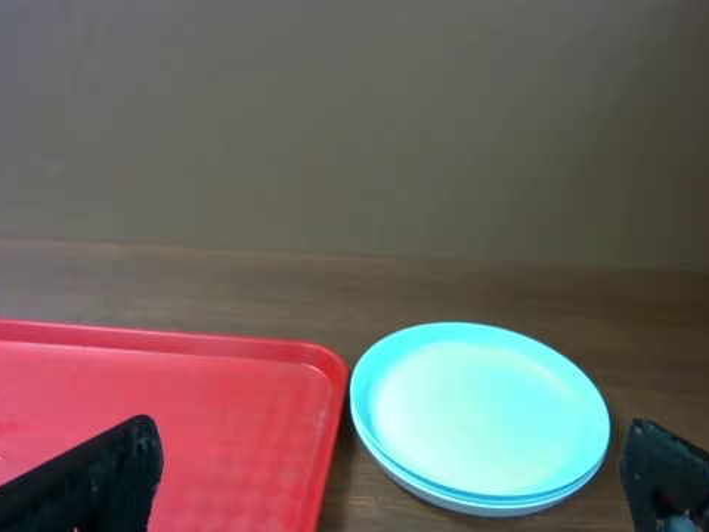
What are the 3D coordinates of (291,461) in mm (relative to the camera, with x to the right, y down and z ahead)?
(-42, 132, 327)

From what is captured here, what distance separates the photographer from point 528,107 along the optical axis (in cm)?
53.5

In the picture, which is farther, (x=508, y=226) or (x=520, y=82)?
(x=508, y=226)

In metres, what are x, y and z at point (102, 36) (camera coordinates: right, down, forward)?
(-0.281, -0.258, 0.556)

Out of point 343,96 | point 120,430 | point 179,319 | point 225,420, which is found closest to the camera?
point 120,430

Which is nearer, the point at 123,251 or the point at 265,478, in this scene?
the point at 265,478

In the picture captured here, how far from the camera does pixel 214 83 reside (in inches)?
22.23

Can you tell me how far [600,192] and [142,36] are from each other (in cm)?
56.5

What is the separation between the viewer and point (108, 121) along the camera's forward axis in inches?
23.59

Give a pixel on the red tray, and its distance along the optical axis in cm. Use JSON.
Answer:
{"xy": [234, 421], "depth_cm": 36.1}

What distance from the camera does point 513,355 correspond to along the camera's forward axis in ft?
1.342

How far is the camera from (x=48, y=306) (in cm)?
51.8

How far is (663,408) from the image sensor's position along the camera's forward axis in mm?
370

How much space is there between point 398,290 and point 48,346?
13.47 inches

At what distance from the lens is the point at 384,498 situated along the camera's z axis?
30.0 centimetres

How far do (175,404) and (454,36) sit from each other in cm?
45.3

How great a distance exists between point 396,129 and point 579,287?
29.1 cm

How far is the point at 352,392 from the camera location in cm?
35.6
